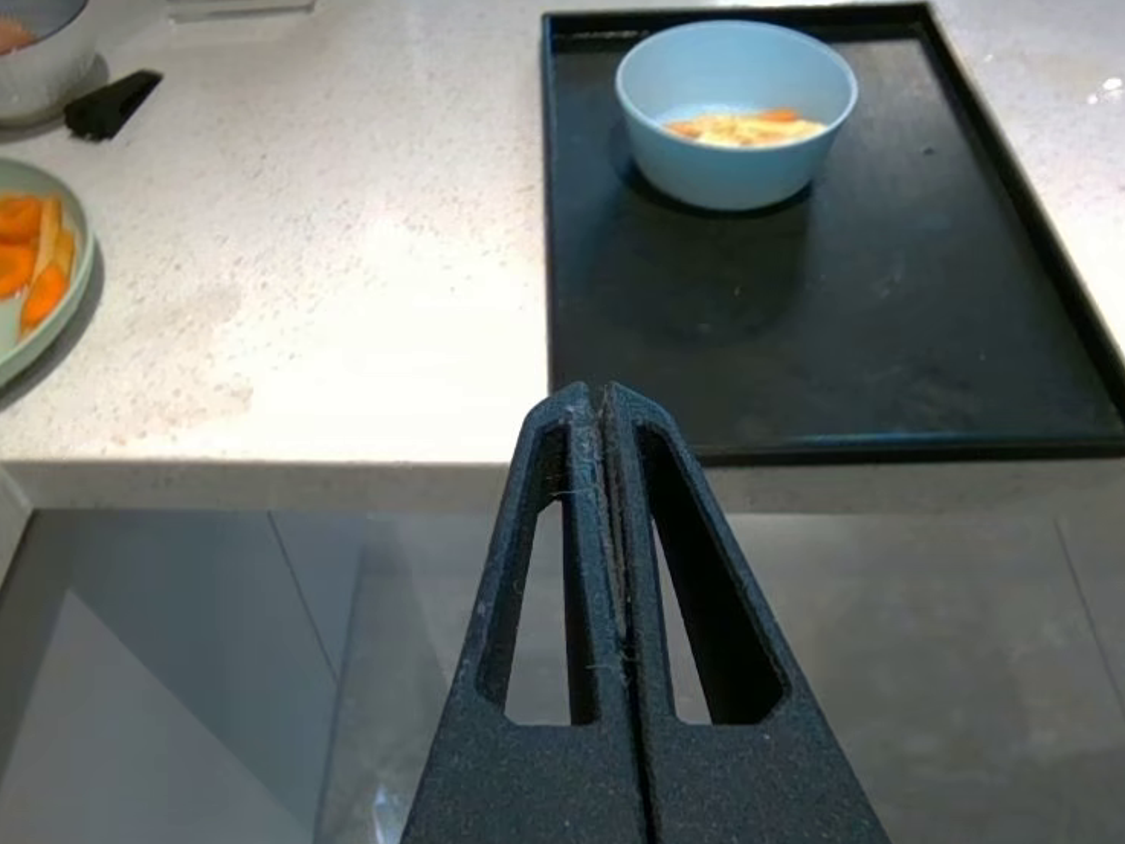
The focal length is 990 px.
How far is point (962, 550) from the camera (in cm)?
132.7
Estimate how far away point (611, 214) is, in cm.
52.1
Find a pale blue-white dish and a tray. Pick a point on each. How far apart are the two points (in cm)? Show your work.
Pale blue-white dish: at (724, 66), depth ≈ 54.9 cm
Tray: at (852, 325), depth ≈ 46.8 cm
Difference in the image plane ≈ 16.3 cm
Depth difference = 54.9 − 46.8 = 8.1 cm
Total distance = √(difference in the image plane² + depth difference²) = √(16.3² + 8.1²) = 18.2 cm
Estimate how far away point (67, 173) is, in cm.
56.6
